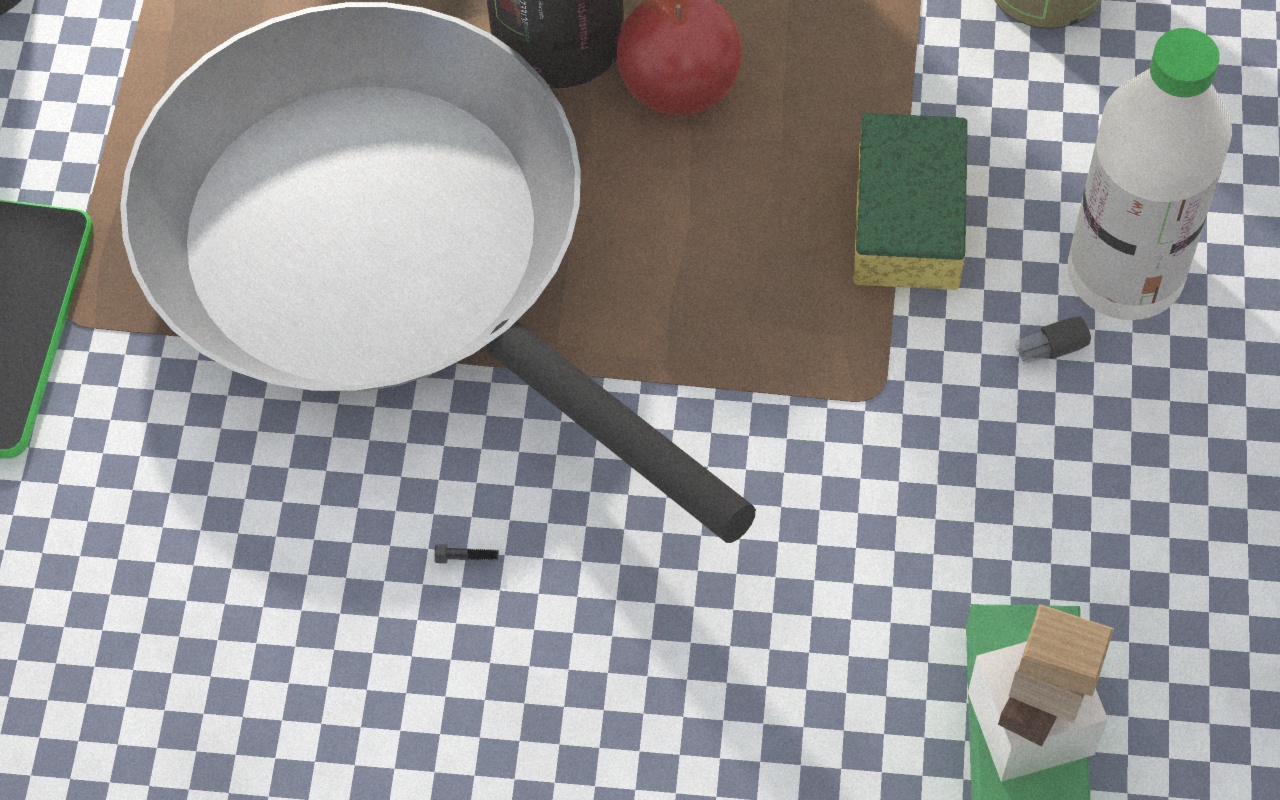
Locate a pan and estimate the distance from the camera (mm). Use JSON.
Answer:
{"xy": [375, 218], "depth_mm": 1350}

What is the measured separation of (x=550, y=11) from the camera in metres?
1.32

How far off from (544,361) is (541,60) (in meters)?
0.20

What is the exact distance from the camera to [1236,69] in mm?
1386

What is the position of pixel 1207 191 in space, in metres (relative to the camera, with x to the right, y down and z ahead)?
(0.275, -0.101, 1.220)

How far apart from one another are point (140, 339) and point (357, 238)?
0.13 metres

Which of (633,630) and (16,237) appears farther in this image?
(16,237)

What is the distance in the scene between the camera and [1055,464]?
1276 mm

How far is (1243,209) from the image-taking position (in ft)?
4.41

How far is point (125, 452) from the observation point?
1.29m

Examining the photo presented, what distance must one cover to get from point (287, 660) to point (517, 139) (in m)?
0.32

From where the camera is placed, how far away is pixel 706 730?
3.982 ft

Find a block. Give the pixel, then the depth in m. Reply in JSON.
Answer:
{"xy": [1065, 650], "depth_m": 1.077}

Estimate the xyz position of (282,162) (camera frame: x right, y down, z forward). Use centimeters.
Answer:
(-19.4, -12.9, 136.8)

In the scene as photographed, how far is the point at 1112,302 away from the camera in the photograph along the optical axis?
4.273ft

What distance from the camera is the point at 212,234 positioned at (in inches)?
53.06

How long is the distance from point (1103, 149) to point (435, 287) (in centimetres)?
35.6

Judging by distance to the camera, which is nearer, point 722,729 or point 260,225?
point 722,729
